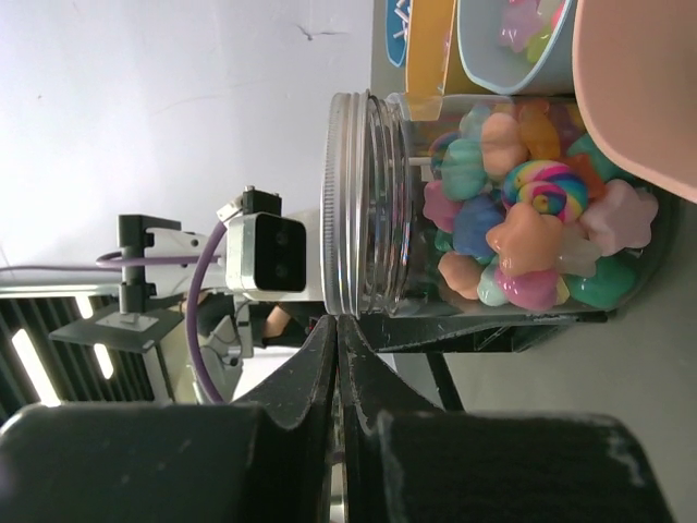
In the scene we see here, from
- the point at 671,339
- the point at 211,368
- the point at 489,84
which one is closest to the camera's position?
the point at 671,339

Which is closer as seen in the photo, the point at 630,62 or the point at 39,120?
the point at 630,62

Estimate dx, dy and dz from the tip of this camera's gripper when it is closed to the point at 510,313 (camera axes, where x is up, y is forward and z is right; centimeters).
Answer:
(0.2, 1.6, 6.6)

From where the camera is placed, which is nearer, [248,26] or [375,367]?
[375,367]

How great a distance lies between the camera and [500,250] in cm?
14.4

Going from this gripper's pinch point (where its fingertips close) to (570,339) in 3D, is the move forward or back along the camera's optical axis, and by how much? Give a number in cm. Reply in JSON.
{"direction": "forward", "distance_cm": 4.7}

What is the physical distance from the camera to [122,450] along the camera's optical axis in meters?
0.032

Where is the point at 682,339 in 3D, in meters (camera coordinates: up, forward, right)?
(-0.024, 0.135, 0.107)

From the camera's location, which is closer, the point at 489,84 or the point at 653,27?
the point at 653,27

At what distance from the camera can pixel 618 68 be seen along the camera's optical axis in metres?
0.112

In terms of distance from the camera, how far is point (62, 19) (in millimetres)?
768

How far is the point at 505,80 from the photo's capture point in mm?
196

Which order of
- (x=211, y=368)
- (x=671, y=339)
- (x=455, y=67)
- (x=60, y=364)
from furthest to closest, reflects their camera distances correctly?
(x=60, y=364), (x=211, y=368), (x=455, y=67), (x=671, y=339)

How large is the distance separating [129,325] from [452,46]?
108.0cm

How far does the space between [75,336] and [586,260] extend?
1.100m

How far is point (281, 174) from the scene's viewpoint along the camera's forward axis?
95.6 centimetres

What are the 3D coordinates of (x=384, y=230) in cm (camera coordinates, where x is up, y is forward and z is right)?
(1.2, 15.0, 1.3)

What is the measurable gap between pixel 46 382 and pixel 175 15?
127.91 inches

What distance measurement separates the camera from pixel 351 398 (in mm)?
80

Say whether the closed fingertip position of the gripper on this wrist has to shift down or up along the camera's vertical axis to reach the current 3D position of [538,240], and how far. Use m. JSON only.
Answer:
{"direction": "up", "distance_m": 0.028}

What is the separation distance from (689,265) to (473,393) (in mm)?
216

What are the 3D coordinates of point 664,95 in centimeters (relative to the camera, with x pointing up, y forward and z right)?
(4.4, 10.9, 8.2)

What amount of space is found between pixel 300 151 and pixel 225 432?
37.05 inches

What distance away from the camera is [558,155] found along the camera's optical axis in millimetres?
143

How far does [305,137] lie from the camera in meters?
0.915

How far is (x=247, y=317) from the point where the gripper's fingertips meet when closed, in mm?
1015

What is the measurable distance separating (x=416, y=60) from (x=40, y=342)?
357.4 cm
